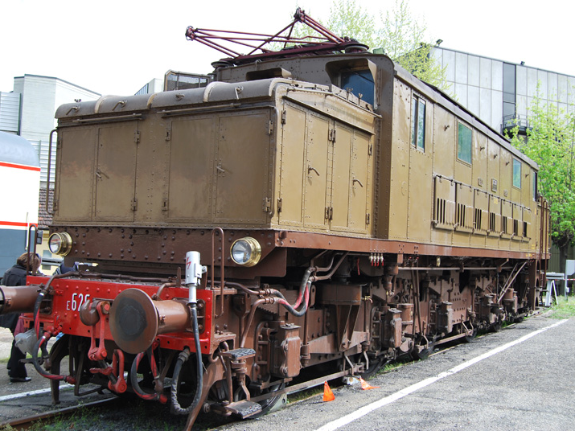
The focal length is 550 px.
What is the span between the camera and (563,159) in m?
28.2

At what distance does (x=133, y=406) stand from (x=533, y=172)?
13.2 m

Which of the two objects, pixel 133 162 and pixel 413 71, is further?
pixel 413 71

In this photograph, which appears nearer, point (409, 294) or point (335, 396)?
point (335, 396)

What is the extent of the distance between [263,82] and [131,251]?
227 cm

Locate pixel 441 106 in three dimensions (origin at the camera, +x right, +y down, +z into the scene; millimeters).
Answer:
(2449, -1738, 8733)

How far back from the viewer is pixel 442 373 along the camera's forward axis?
7651 mm

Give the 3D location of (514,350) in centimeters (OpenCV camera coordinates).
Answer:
(393, 235, 950)

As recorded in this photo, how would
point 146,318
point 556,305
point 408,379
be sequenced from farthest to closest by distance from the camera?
point 556,305
point 408,379
point 146,318

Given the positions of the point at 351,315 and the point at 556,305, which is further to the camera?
the point at 556,305

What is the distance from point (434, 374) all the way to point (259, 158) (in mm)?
4287

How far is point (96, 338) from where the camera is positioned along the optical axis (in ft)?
16.2

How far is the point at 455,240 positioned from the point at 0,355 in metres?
7.72

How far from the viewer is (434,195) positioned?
331 inches

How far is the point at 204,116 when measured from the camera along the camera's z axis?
5.63 meters

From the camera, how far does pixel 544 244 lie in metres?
16.9

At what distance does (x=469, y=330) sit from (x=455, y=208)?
3238 mm

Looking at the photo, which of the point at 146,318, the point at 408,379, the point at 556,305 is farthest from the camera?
the point at 556,305

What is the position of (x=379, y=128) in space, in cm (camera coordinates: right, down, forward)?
(118, -111, 696)

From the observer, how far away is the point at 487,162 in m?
11.3

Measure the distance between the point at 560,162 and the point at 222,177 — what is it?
88.6ft

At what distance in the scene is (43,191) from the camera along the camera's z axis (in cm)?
1971

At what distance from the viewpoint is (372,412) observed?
555 cm
